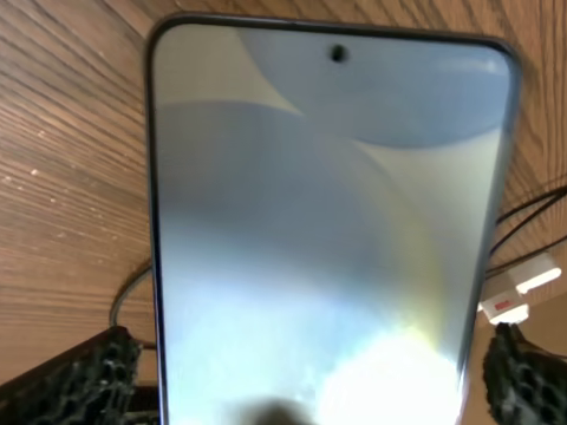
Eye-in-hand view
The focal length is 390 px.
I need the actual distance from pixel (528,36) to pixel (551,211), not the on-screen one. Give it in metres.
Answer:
0.249
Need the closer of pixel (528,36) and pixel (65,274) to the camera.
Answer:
pixel (528,36)
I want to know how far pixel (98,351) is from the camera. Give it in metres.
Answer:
0.083
